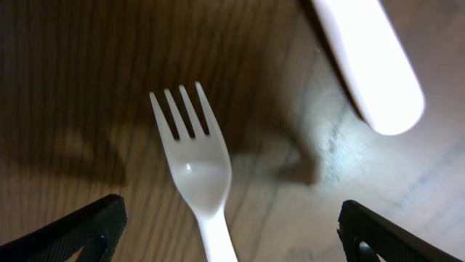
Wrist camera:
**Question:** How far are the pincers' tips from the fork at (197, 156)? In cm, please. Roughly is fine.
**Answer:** I'd put it at 3 cm.

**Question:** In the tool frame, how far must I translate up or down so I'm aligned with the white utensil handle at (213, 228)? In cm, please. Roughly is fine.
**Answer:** Move the gripper 2 cm down.

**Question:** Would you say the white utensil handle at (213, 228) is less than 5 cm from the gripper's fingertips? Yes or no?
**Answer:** yes

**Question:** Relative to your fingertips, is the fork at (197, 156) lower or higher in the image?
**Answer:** In the image, the fork at (197, 156) appears higher than the fingertips.

